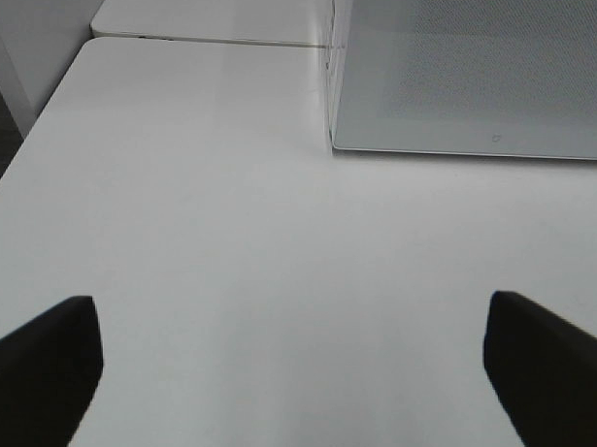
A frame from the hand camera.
<question>Work out which of point 186,385 and point 521,430 is closer to the camera.
a) point 186,385
b) point 521,430</question>
<answer>b)</answer>
<question>Relative to the camera, is point 177,303 farther off than point 32,12?
a) Yes
b) No</question>
<answer>b)</answer>
<question>Point 44,244 and point 154,163: which one is nearer to the camera?
a) point 44,244
b) point 154,163</question>
<answer>a)</answer>
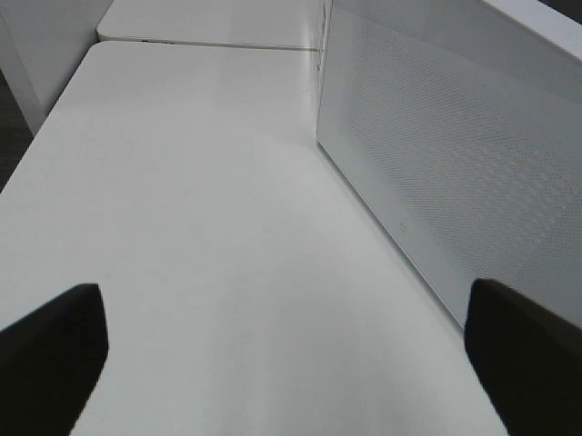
<question>Work out which of point 328,194 and point 125,341 is closer to the camera.
a) point 328,194
b) point 125,341</question>
<answer>b)</answer>
<question>Relative to the camera, is point 50,117 farther off than point 357,331?
a) No
b) Yes</question>
<answer>b)</answer>
<question>Point 346,157 and point 287,27: which one is nearer to the camera?
a) point 287,27
b) point 346,157</question>
<answer>b)</answer>
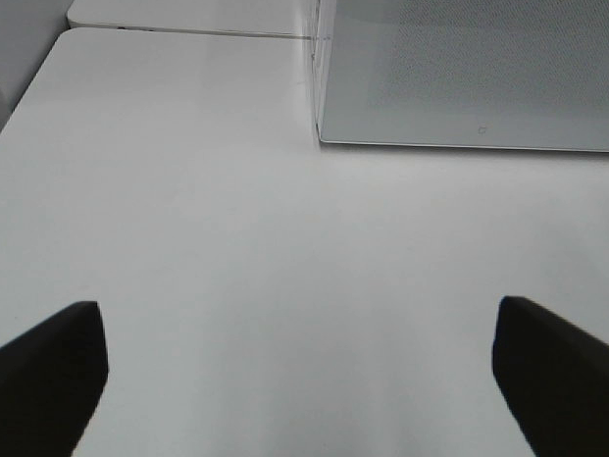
<question>Work out which of point 220,102 and point 581,221 is closer to the camera.
a) point 220,102
b) point 581,221</question>
<answer>b)</answer>
<question>Relative to the camera, is point 532,441 farther off than point 535,288?
a) Yes
b) No</question>
<answer>b)</answer>
